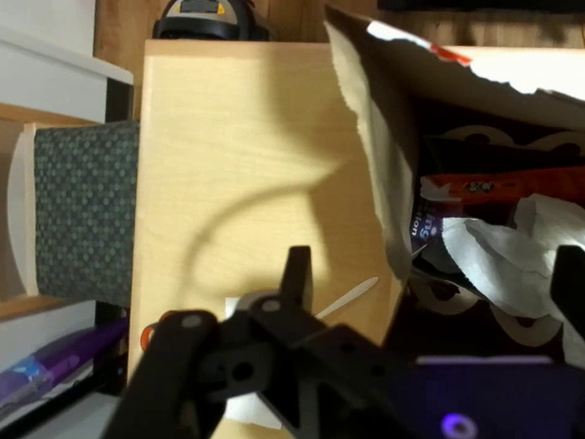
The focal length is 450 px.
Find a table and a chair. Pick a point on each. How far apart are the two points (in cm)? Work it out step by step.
Table: pixel (202, 122), depth ≈ 57.9 cm
Chair: pixel (85, 213), depth ≈ 96.2 cm
Offset across the image ≈ 39.7 cm
Depth offset = 96.2 − 57.9 = 38.3 cm
Distance = √(offset across the image² + depth offset²) = √(39.7² + 38.3²) = 55.2 cm
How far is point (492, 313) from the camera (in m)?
0.312
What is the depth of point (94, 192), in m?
0.954
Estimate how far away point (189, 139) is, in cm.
58.5
